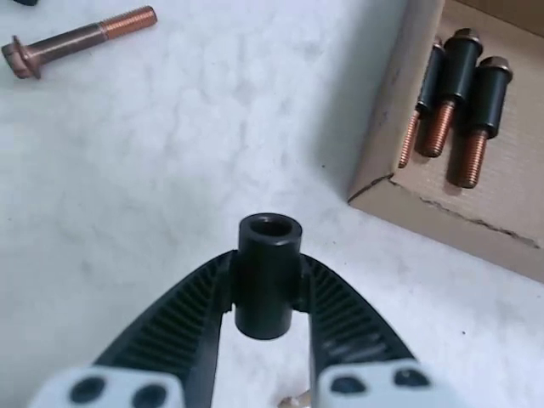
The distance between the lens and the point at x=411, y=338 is 18cm.
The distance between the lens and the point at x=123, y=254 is 17cm.
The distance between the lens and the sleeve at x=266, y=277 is 12cm.
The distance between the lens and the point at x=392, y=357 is 8cm.
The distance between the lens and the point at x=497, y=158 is 21cm.
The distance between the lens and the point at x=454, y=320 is 19cm.
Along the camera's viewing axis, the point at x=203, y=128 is 19cm out.
